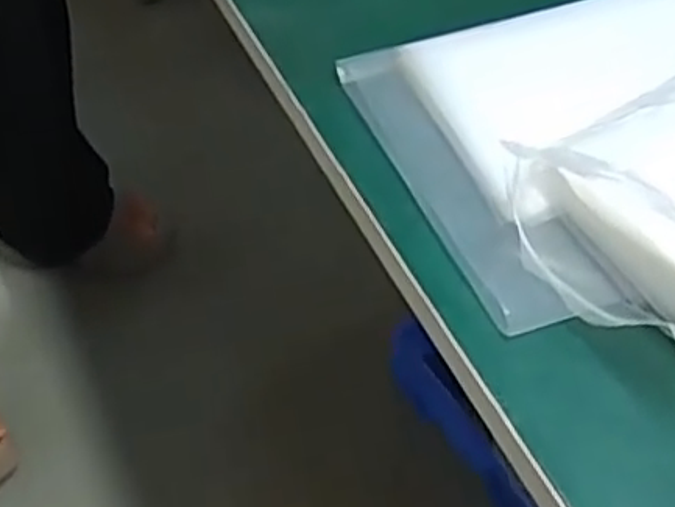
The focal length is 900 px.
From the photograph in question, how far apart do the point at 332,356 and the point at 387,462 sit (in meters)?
0.147

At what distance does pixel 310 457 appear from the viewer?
115.2 centimetres

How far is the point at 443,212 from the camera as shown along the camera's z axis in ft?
1.422

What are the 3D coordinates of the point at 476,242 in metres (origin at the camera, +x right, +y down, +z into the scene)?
(0.066, -0.006, 0.424)

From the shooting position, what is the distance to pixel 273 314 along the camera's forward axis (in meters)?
1.203

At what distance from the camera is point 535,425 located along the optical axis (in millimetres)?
368

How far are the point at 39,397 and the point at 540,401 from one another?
3.225 feet

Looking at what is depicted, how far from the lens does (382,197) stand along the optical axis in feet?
1.453

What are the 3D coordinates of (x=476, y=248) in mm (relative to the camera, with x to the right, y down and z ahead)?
(65, -3, 422)

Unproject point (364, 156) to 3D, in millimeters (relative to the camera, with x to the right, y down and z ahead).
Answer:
(14, -50, 456)

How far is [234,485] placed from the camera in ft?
3.742

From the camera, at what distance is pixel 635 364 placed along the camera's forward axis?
1.273 ft

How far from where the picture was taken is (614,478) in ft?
1.171

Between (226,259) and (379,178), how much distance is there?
805 mm

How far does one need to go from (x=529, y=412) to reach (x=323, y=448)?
81.0 centimetres

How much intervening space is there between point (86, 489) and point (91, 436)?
0.209 ft

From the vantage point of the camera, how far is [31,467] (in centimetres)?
120.7

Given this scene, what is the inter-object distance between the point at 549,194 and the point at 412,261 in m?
0.074
